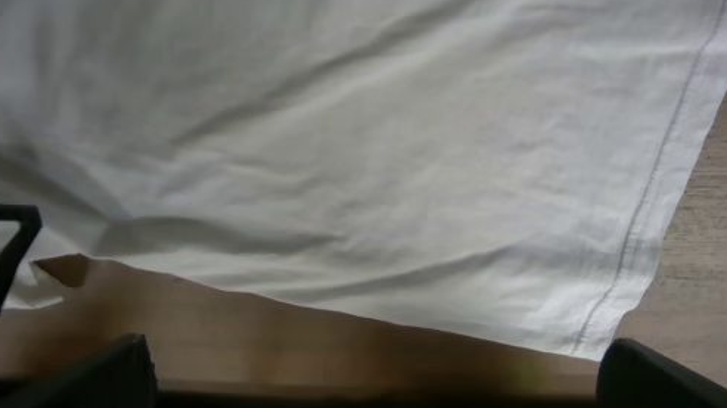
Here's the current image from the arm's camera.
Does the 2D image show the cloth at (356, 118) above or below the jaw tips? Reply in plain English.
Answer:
The cloth at (356, 118) appears above the jaw tips in the 2D image.
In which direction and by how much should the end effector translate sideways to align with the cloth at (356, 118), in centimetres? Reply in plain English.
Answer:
Compared with the fingertips, the cloth at (356, 118) sits off to the side by 1.3 cm to the left.
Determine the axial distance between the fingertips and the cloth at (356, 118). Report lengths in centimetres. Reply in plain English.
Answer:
The forward distance from the fingertips along the gripper's axis to the cloth at (356, 118) is 19.7 cm.
